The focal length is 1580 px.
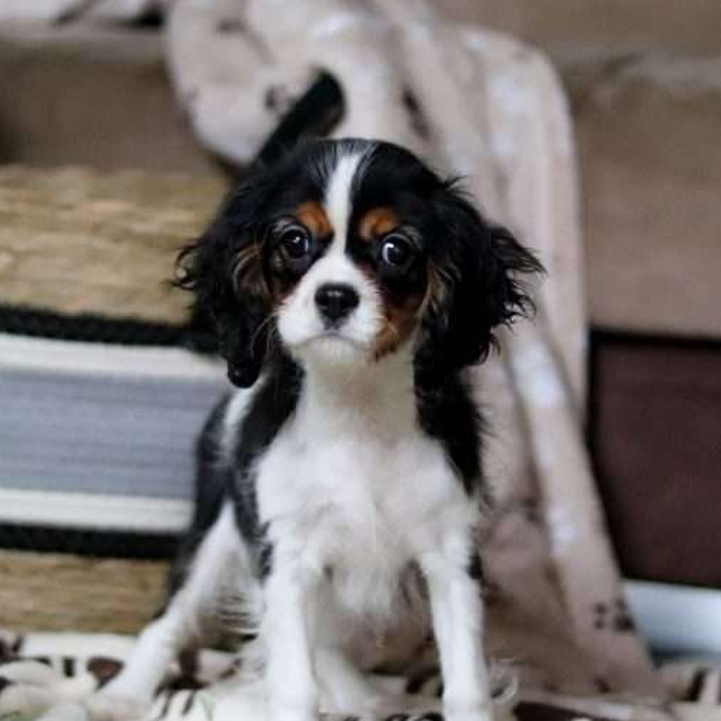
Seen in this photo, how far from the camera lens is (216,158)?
7.66 feet

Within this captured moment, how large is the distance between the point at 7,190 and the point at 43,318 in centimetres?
16

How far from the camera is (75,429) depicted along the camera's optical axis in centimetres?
196

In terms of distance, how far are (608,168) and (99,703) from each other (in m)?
1.02

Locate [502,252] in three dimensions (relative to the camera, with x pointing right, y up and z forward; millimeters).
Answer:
(138, 105, 1538)

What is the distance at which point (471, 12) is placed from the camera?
10.3ft

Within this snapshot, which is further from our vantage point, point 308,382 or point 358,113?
point 358,113

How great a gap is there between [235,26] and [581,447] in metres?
0.82

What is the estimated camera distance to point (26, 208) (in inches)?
76.4

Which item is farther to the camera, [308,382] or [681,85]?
[681,85]

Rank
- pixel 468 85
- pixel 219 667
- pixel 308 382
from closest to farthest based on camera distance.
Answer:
pixel 308 382 → pixel 219 667 → pixel 468 85

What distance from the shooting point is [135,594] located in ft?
6.61

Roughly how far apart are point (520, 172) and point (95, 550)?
2.61 feet

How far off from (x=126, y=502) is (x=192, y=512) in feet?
0.27

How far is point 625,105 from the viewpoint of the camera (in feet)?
7.45

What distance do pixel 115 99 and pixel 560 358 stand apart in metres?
0.77

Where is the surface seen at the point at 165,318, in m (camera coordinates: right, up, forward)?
(-0.25, 0.05, 1.98)

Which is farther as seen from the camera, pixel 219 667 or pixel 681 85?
pixel 681 85

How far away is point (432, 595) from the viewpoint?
1601 mm

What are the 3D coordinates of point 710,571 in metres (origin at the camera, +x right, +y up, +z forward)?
(0.49, -0.30, 2.23)

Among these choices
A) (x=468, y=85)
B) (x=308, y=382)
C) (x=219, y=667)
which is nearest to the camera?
(x=308, y=382)

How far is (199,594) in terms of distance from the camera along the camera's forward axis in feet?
6.14

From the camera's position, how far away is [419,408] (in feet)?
5.12
